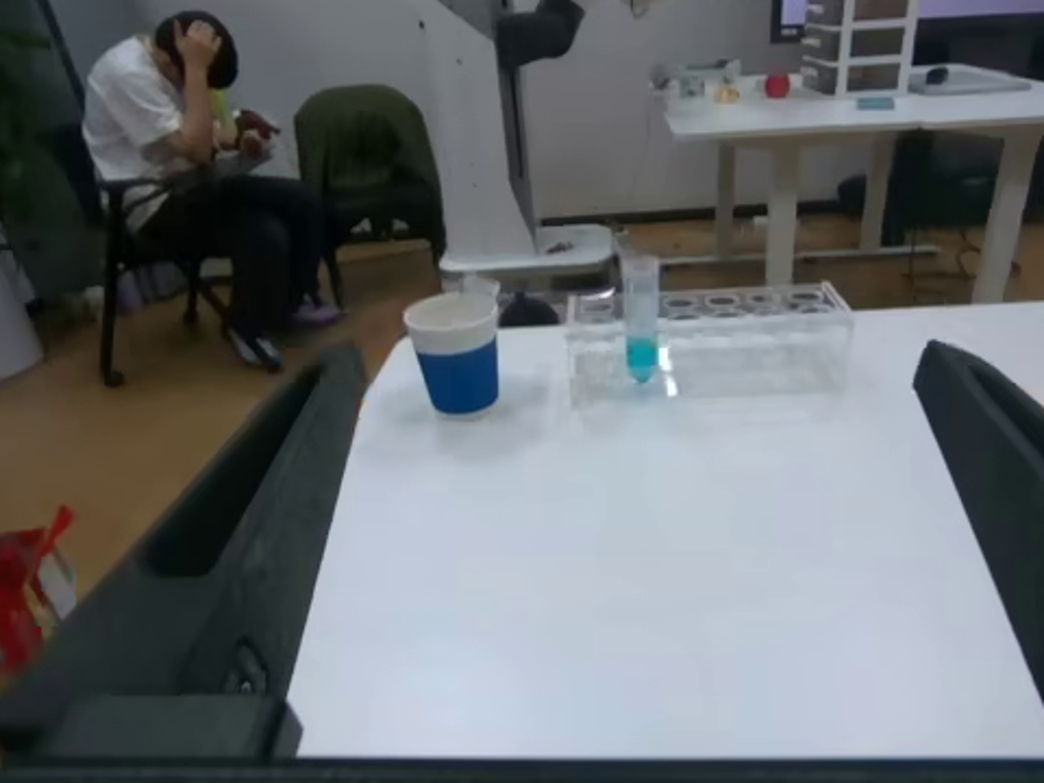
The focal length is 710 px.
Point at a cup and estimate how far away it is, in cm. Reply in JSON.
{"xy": [451, 322], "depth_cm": 59.2}
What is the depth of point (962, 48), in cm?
301.2
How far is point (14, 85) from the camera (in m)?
2.239
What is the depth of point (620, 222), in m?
3.616
